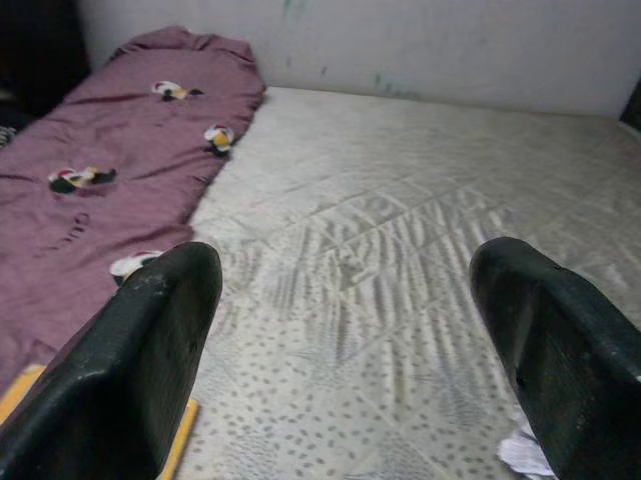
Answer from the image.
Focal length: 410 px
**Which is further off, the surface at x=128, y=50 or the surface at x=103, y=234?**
the surface at x=128, y=50

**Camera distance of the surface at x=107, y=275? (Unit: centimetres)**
56.2 cm

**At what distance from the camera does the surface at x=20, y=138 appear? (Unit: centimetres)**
86.4 cm

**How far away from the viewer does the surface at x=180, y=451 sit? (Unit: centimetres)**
40.5 cm

